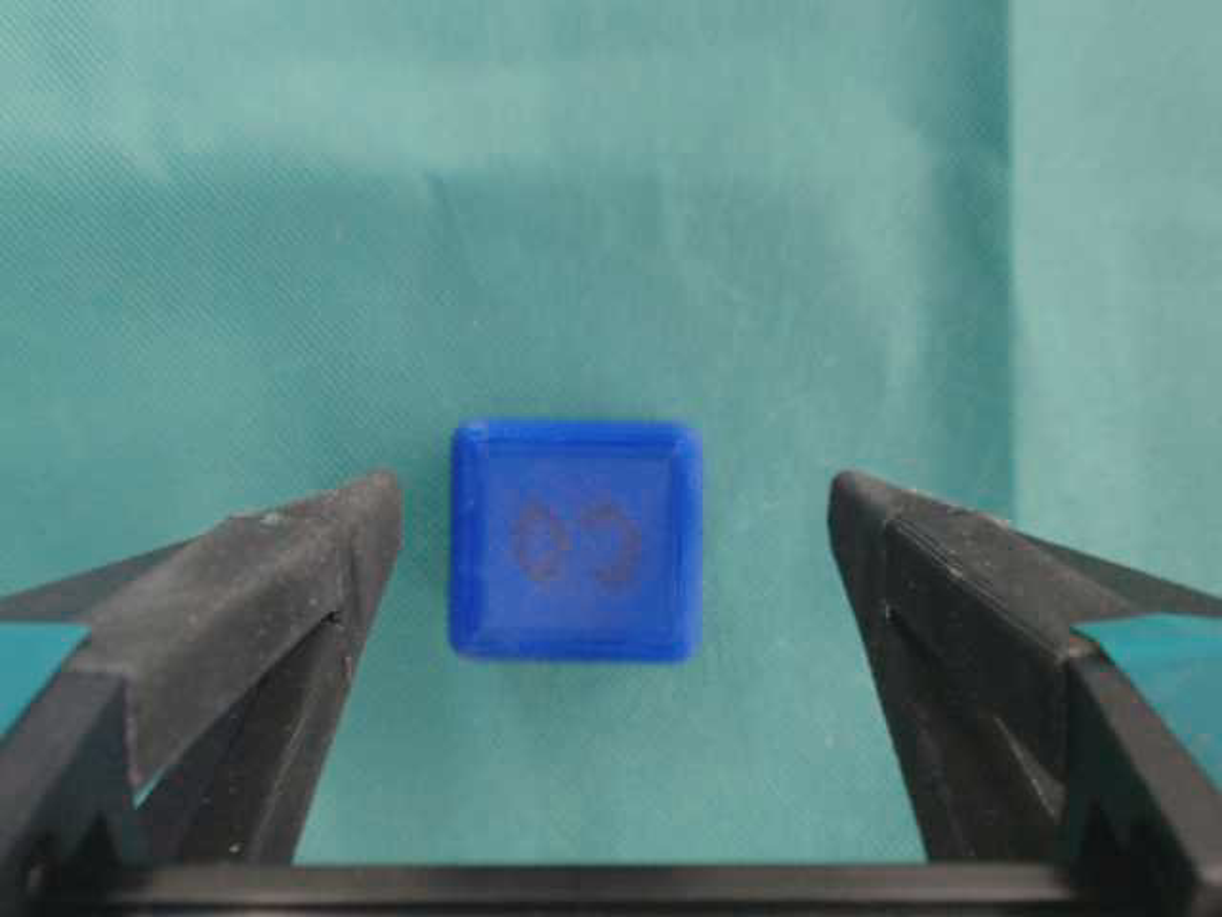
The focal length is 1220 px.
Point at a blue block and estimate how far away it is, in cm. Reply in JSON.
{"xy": [575, 516], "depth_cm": 18.1}
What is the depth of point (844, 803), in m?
0.225
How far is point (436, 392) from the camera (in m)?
0.226
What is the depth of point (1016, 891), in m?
0.088
